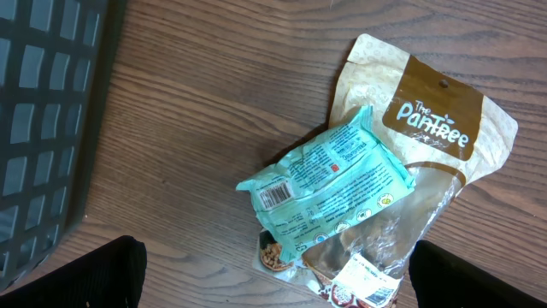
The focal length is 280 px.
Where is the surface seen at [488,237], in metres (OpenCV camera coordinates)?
(0.195, 0.075, 0.250)

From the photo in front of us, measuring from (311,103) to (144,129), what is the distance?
16.4 centimetres

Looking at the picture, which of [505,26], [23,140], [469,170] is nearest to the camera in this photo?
[23,140]

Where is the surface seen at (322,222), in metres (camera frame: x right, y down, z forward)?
(0.038, 0.053, 0.219)

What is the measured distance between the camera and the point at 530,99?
230 mm

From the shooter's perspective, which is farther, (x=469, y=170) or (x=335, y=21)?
(x=335, y=21)

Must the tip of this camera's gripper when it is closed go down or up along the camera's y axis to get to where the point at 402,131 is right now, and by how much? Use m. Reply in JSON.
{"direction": "up", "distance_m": 0.052}

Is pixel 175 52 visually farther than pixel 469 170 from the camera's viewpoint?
Yes

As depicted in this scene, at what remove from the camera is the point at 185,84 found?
26.1 centimetres

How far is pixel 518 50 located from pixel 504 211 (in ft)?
0.454

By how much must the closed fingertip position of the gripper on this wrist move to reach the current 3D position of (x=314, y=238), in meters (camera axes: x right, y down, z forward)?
(0.032, 0.032, 0.123)

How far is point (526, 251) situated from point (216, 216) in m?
0.288

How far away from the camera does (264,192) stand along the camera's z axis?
223 millimetres

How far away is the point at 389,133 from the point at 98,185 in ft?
0.937

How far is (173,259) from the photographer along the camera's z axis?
289mm

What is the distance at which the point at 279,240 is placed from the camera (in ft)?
0.754

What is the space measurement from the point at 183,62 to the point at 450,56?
236mm

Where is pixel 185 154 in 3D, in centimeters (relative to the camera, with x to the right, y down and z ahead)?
(-8.6, -0.1, 27.1)

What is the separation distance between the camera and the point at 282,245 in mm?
229

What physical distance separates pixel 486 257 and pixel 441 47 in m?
0.194

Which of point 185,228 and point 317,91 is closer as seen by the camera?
point 317,91

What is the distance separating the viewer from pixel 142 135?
0.273 meters

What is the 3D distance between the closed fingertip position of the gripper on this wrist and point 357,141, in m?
0.132

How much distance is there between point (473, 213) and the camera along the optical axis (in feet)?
0.815

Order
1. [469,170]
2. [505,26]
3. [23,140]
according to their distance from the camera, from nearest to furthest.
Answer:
1. [23,140]
2. [469,170]
3. [505,26]

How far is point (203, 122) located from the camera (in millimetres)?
264

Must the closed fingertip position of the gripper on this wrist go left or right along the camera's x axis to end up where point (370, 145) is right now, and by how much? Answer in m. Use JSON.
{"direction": "right", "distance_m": 0.071}
